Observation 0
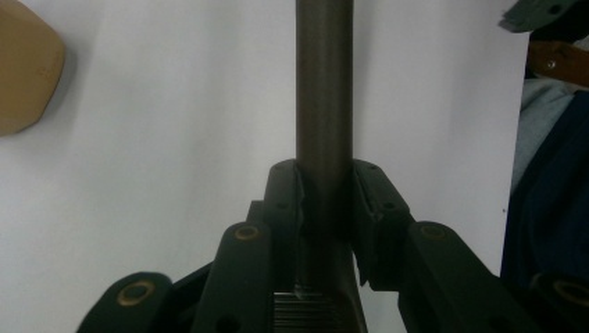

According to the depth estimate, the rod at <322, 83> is 0.079 m from the camera.
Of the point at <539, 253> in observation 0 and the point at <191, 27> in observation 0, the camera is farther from the point at <539, 253> in observation 0.
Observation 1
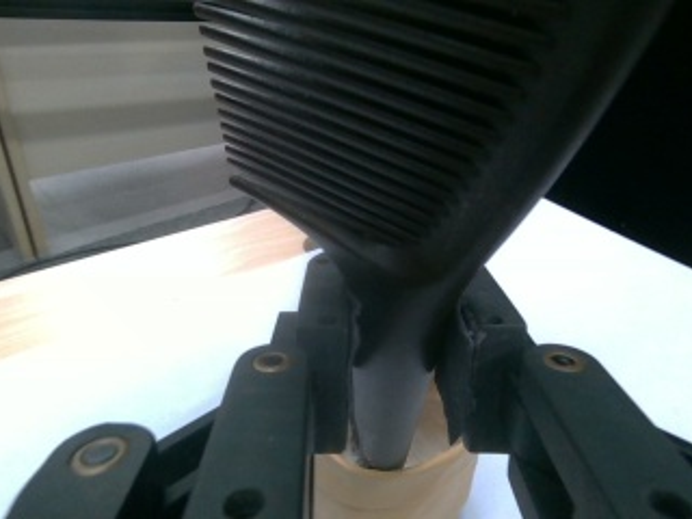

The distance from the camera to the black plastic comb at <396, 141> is 0.065 m.
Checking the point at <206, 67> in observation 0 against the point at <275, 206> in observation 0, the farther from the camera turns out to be the point at <206, 67> in observation 0.
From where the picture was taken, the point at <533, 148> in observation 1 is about 0.058 m away.
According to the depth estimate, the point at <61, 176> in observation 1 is 1.270 m from the camera.
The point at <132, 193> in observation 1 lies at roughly 1.555 m from the camera.
